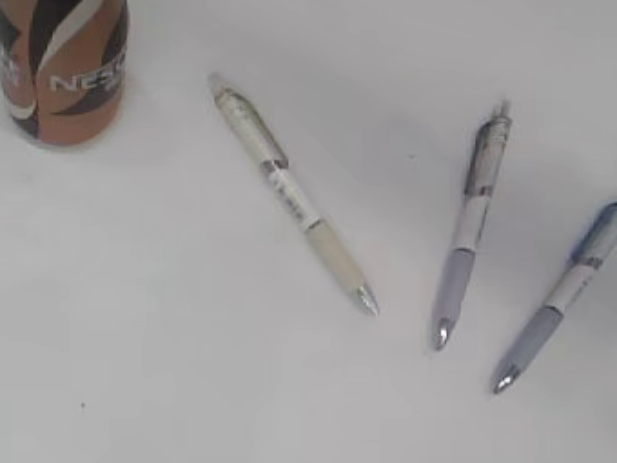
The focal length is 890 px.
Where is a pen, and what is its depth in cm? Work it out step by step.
Pixel: (242, 117)
Opposite edges: (214, 75), (374, 315)
Size in the image = sqrt((374 - 214)**2 + (315 - 75)**2) = 288 px
Physical size ~ 15.1 cm
Distance = focal length * physical size / size in the image = 890 * 15.1 / 288 = 46.7 cm
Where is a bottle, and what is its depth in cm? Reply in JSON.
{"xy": [57, 2], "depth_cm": 34.1}
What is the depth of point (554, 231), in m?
0.483
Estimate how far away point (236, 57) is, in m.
0.472
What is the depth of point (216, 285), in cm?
44.0
